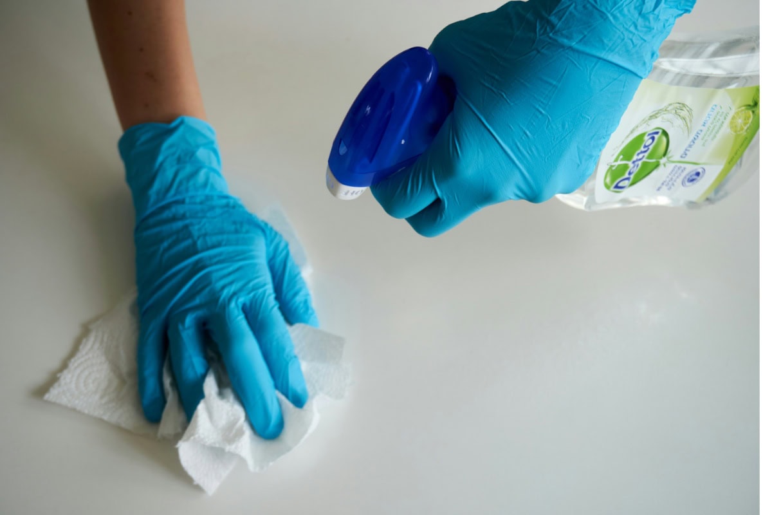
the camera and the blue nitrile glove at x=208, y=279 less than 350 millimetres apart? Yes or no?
No.

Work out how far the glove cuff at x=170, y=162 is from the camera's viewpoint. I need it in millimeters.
491

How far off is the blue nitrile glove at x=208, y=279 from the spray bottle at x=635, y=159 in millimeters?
276

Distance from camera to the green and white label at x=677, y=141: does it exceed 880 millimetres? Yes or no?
No.

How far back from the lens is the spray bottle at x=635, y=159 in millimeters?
470

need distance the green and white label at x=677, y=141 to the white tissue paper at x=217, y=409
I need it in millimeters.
323

